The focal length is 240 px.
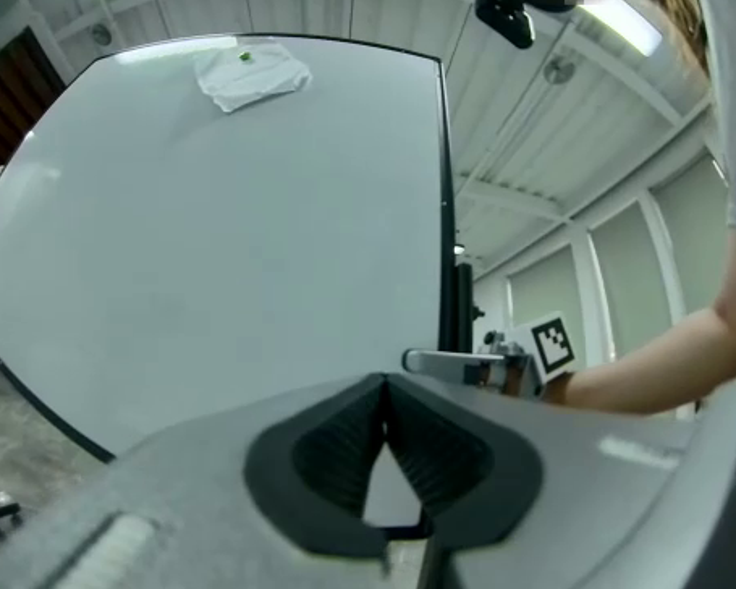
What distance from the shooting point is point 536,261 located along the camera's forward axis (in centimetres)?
278.7

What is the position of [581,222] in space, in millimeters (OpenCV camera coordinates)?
(2336, -700, 2061)

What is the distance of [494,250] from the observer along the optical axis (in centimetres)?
337.7

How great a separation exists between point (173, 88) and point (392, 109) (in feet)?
1.424

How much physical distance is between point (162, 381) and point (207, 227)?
0.178 meters

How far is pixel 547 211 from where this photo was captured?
2145 mm

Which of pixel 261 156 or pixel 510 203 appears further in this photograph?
pixel 510 203

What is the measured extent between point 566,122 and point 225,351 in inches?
93.02

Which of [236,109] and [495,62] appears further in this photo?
[495,62]

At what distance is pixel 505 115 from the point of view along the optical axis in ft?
4.430

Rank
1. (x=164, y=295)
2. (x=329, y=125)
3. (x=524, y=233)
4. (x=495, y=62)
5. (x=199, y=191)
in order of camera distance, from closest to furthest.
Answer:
(x=164, y=295), (x=199, y=191), (x=329, y=125), (x=495, y=62), (x=524, y=233)

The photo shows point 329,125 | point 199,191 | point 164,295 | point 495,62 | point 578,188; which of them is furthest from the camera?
point 578,188

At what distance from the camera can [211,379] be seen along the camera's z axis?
0.217 m

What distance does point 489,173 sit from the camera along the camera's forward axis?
1.987 metres

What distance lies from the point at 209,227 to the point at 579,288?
3022 millimetres

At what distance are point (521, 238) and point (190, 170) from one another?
137.17 inches

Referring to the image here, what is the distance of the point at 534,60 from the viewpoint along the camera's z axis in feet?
2.926

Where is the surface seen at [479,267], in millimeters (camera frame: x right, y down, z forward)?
(1769, -389, 3637)

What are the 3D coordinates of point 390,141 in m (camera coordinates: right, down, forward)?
(0.034, -0.228, 0.318)

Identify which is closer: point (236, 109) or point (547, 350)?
point (547, 350)

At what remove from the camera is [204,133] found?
0.913 ft

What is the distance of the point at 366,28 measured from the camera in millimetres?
909

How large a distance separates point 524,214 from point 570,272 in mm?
851
